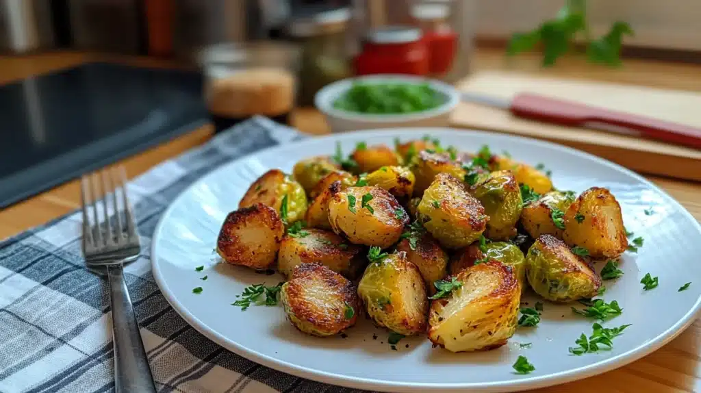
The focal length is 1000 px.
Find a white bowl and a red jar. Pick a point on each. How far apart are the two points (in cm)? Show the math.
White bowl: at (384, 120), depth ≈ 68.7 cm
Red jar: at (393, 53), depth ≈ 80.9 cm
Difference in the image plane ≈ 6.5 cm
Depth difference = 80.9 - 68.7 = 12.2 cm
Total distance = sqrt(difference in the image plane^2 + depth difference^2) = sqrt(6.5^2 + 12.2^2) = 13.8 cm
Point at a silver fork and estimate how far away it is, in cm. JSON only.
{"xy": [112, 255], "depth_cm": 54.2}
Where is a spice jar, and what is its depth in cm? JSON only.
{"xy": [321, 51], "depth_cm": 82.3}
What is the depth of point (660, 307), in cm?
46.7
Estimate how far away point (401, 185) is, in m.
0.521
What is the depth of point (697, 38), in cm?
87.4
